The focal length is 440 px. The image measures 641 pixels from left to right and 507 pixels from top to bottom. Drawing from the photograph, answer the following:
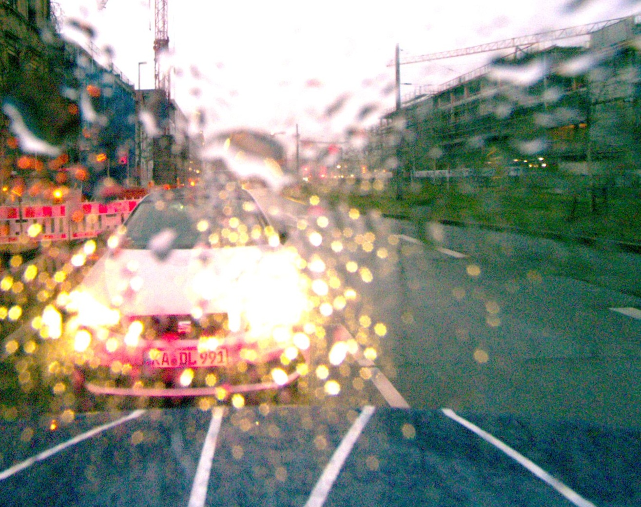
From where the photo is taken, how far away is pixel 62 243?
32.6ft

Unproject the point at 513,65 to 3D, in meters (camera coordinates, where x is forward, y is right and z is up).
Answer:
(76.49, 30.08, 30.76)

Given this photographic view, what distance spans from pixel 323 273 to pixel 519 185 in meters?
43.7

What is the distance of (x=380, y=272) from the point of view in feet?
26.3

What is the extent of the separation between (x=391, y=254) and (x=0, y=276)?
8.71 meters

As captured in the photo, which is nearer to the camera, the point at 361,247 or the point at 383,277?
the point at 383,277

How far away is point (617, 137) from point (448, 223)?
2255 inches

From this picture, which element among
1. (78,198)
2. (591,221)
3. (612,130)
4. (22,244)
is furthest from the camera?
(612,130)

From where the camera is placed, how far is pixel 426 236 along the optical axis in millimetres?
12105

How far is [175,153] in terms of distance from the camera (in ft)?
110

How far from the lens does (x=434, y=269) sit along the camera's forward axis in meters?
8.30

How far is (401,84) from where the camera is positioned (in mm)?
27925

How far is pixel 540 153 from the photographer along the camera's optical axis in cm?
7246

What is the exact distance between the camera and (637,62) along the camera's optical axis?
187ft

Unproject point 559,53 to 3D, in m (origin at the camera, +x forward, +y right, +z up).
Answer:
(69.29, 33.23, 29.07)

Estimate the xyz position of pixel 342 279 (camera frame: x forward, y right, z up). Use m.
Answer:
(7.37, 0.26, -0.36)

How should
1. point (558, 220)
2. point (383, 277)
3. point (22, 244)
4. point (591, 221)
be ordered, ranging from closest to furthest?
point (383, 277)
point (22, 244)
point (591, 221)
point (558, 220)

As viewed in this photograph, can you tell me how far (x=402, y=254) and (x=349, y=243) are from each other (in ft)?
5.85

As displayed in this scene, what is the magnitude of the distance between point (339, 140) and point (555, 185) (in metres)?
23.4

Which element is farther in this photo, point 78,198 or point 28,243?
point 78,198

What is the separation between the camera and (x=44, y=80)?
1966cm

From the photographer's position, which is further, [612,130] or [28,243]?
[612,130]

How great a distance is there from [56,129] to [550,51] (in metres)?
70.2
